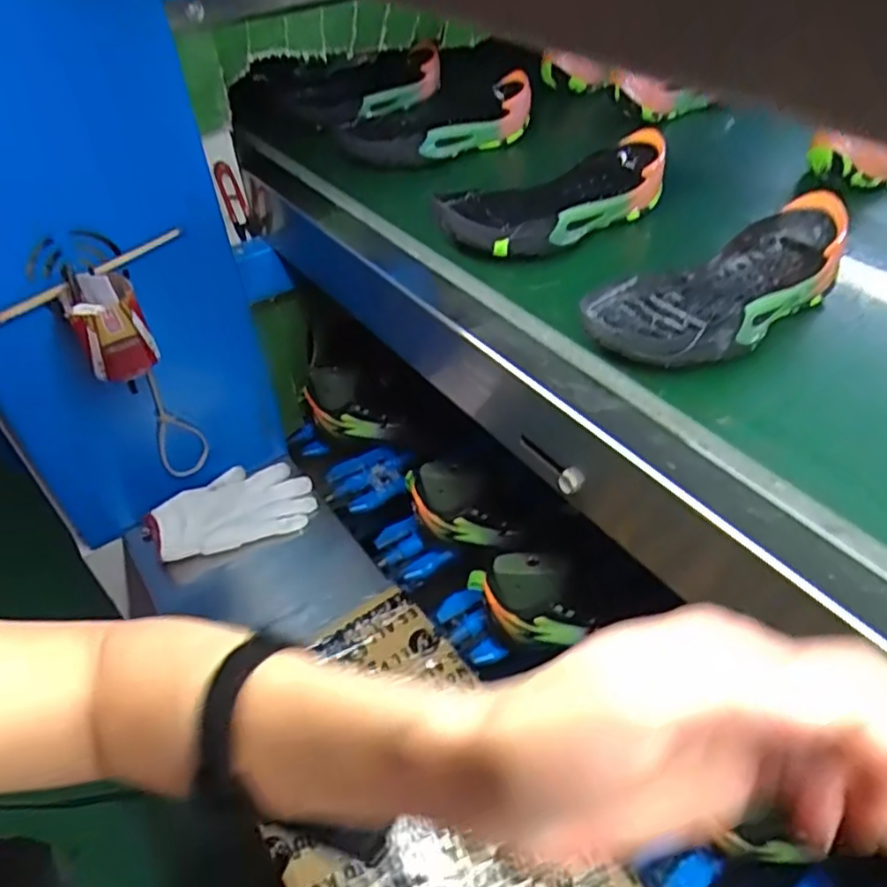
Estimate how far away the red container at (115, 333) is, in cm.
67.2
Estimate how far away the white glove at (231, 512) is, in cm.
86.6
